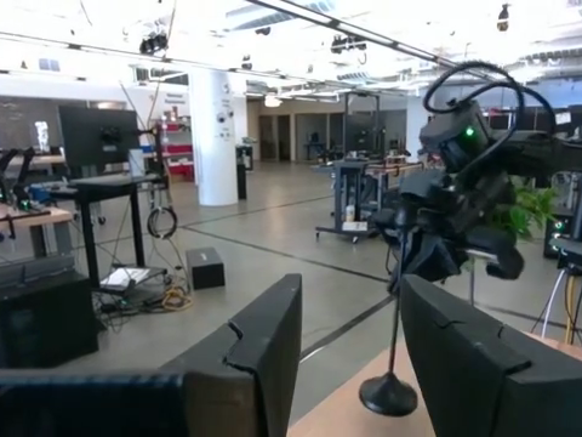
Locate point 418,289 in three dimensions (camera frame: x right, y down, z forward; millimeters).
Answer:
(31, 17, 92)

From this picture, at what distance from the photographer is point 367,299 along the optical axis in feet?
9.155

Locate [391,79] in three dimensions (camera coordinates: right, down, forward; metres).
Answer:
(1.324, -1.829, 5.101)

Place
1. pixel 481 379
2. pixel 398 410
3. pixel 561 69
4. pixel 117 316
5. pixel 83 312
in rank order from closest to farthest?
pixel 481 379 → pixel 398 410 → pixel 83 312 → pixel 117 316 → pixel 561 69

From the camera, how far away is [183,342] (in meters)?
2.544

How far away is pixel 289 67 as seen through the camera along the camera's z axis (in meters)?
5.123

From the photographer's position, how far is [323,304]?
282.1 cm

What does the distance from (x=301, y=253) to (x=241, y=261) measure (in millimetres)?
569

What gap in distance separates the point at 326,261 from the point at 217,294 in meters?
0.997

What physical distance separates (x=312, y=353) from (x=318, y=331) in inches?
8.88

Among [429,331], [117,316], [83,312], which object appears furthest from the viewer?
[117,316]

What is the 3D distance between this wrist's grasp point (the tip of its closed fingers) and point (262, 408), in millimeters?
52

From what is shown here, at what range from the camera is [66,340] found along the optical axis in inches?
94.98

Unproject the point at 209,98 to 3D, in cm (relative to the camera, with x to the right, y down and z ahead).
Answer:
(-101.1, -149.0, 498.9)

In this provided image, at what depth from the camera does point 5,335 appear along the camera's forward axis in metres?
2.205

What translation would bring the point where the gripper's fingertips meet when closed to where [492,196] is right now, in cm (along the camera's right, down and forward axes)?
(20.9, -4.5, 31.7)

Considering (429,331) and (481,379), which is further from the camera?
(429,331)

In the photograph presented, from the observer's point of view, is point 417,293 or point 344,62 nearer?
point 417,293

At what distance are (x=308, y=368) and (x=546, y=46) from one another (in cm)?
469.3

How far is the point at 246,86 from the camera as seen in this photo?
528.5 centimetres

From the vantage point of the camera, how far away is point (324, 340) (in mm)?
2383

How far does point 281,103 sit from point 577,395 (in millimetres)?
5537

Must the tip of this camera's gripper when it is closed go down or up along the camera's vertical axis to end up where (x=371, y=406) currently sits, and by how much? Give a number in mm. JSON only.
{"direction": "down", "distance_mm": 201}

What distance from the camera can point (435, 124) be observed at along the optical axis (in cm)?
42.4

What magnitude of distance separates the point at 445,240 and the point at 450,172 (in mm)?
77

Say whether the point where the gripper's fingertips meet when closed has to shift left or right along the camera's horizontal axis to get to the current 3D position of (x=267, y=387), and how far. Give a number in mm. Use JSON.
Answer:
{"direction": "left", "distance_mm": 22}

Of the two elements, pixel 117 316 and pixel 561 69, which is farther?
pixel 561 69
